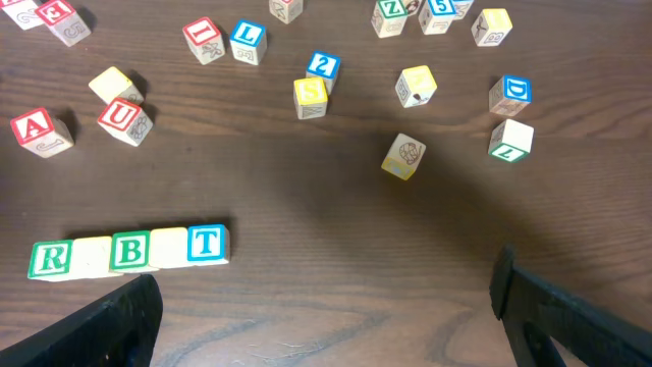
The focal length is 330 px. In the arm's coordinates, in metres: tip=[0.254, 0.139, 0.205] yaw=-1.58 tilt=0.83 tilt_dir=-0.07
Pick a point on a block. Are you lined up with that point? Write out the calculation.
Block: pixel (44, 138)
Where the gripper would land if it went straight down: (307, 314)
Offset right in the picture ≈ -0.241 m
Offset up in the picture ≈ 0.143 m
Picture right, in the arm's axes = (cos(yaw), sin(yaw)) = (cos(-1.58), sin(-1.58)) = (-0.009, -1.000)
Picture up, in the arm's axes = (-sin(yaw), cos(yaw)) = (1.000, -0.009)
Move = offset right · picture right + offset up · picture up = -0.241 · (-0.009, -1.000) + 0.143 · (1.000, -0.009) = (0.145, 0.240) m
Target = tip + move = (0.254, 0.139) + (0.145, 0.240) = (0.399, 0.379) m
Distance to move = √(0.145² + 0.240²) = 0.280 m
Lined up (within 0.02 m)? 0.280 ≥ 0.02, so no
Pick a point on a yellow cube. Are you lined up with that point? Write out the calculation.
Yellow cube: pixel (112, 86)
Where the gripper would land if it went straight down: (307, 314)
Offset right in the picture ≈ -0.194 m
Offset up in the picture ≈ 0.199 m
Picture right, in the arm's axes = (cos(yaw), sin(yaw)) = (cos(-1.58), sin(-1.58)) = (-0.009, -1.000)
Picture up, in the arm's axes = (-sin(yaw), cos(yaw)) = (1.000, -0.009)
Move = offset right · picture right + offset up · picture up = -0.194 · (-0.009, -1.000) + 0.199 · (1.000, -0.009) = (0.201, 0.192) m
Target = tip + move = (0.254, 0.139) + (0.201, 0.192) = (0.455, 0.331) m
Distance to move = √(0.201² + 0.192²) = 0.278 m
Lined up (within 0.02 m)? 0.278 ≥ 0.02, so no
